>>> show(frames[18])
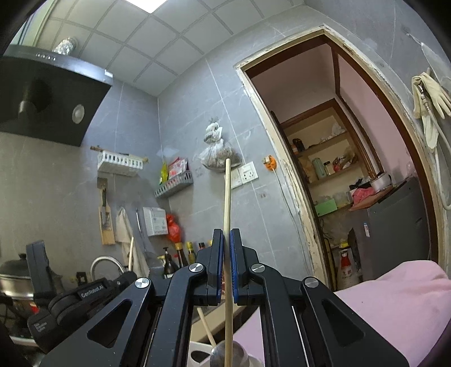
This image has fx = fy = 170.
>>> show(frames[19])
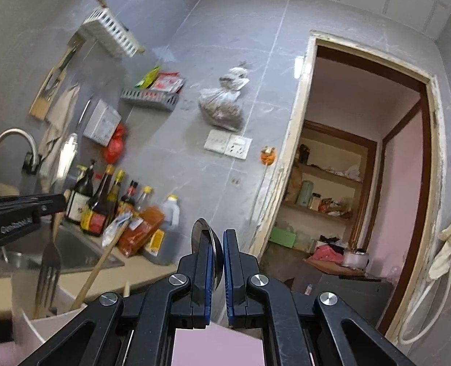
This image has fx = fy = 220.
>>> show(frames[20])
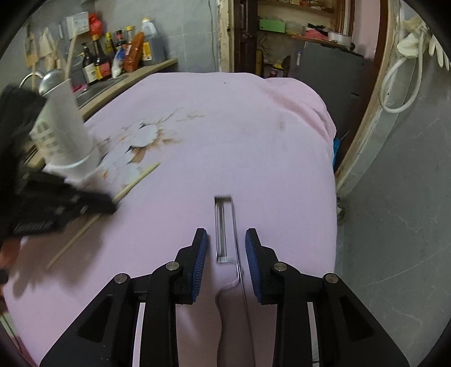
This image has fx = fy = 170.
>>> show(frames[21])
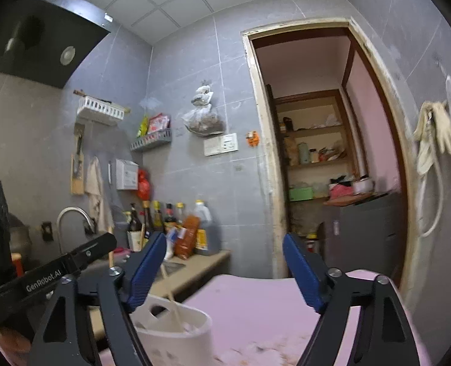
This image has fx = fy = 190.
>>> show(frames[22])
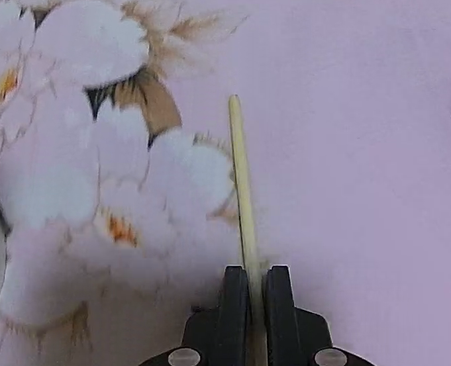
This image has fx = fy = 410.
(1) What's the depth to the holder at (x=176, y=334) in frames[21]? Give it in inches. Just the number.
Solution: 4.9
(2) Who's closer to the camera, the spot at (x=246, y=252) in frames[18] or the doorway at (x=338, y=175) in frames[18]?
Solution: spot at (x=246, y=252) in frames[18]
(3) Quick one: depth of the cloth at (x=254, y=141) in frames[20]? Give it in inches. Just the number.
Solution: 7.9
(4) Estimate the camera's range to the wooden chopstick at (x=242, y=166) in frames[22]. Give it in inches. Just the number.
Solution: 5.7
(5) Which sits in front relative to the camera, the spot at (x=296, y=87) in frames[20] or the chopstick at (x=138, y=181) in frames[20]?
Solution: chopstick at (x=138, y=181) in frames[20]
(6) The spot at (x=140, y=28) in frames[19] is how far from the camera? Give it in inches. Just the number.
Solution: 33.0
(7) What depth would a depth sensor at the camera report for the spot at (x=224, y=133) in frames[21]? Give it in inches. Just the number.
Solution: 34.6
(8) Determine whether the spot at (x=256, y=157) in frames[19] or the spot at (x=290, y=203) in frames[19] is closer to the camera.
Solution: spot at (x=256, y=157) in frames[19]
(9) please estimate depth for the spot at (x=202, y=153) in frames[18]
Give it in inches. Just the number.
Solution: 34.7
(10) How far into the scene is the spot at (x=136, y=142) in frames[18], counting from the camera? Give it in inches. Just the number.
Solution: 41.2
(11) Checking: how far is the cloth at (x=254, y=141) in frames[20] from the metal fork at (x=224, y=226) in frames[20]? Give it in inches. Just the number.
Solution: 4.4
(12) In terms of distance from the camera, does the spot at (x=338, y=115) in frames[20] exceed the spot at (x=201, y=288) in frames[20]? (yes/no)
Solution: yes
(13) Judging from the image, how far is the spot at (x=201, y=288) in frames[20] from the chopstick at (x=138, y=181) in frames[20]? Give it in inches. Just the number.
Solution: 5.1
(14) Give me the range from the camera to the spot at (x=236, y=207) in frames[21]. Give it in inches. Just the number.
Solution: 33.1
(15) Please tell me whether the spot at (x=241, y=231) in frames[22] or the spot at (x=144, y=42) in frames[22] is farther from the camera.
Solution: spot at (x=144, y=42) in frames[22]
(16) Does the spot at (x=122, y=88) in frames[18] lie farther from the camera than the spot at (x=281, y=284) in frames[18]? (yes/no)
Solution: yes
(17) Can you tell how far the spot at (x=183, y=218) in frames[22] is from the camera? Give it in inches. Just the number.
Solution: 5.3
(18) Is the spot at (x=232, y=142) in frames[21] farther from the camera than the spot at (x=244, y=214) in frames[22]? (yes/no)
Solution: yes
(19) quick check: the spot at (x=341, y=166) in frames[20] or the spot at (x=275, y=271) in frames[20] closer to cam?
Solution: spot at (x=275, y=271) in frames[20]
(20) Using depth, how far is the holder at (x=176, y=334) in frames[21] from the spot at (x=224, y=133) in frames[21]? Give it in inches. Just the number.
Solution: 33.3
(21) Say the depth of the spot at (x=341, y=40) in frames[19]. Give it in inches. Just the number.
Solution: 33.6
